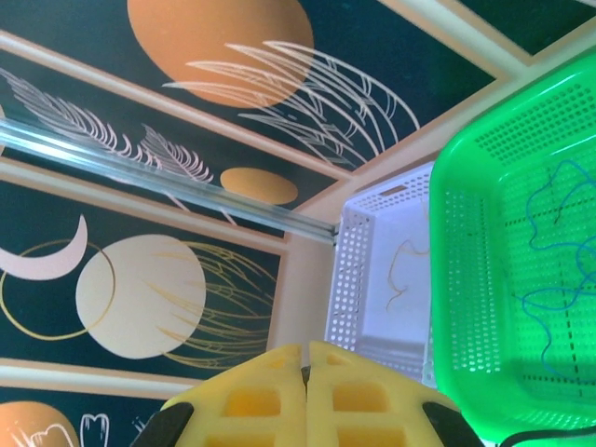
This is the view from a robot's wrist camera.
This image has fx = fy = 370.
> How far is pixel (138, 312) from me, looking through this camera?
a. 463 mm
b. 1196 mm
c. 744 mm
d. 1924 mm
c
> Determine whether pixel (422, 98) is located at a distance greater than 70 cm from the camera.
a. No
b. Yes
a
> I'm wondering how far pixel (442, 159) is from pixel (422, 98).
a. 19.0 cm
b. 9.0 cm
b
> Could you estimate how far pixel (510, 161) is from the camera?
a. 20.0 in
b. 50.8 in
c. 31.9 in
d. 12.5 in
a
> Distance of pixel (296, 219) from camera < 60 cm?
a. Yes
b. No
b
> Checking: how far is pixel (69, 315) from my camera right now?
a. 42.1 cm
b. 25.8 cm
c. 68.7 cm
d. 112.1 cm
c
